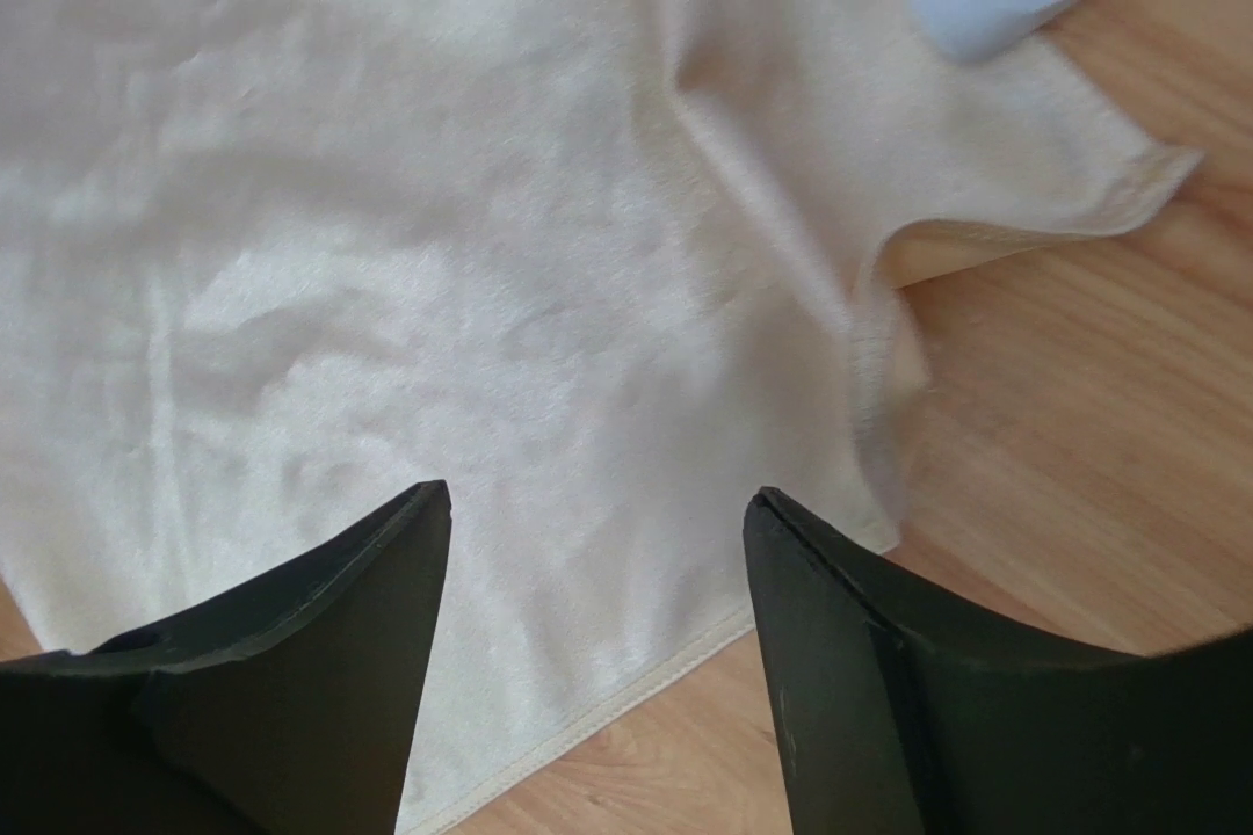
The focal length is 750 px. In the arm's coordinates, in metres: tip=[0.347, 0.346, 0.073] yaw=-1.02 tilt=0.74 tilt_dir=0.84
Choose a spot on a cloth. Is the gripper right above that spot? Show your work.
Cloth: at (313, 253)
Going straight down, the gripper lands at: (647, 444)
Gap right in the picture ≈ -0.097 m
Gap up in the picture ≈ 0.052 m
Picture right, in the arm's axes = (cos(yaw), sin(yaw)) = (cos(-1.02), sin(-1.02)) = (0.523, -0.852)
Picture up, in the arm's axes = (-sin(yaw), cos(yaw)) = (0.852, 0.523)
Move = gap right · picture right + gap up · picture up = -0.097 · (0.523, -0.852) + 0.052 · (0.852, 0.523) = (-0.006, 0.110) m
Goal = tip + move = (0.347, 0.346) + (-0.006, 0.110) = (0.341, 0.456) m
Length of the move = √((-0.006)² + 0.110²) = 0.110 m
Lined up (within 0.02 m)? 0.110 ≥ 0.02, so no
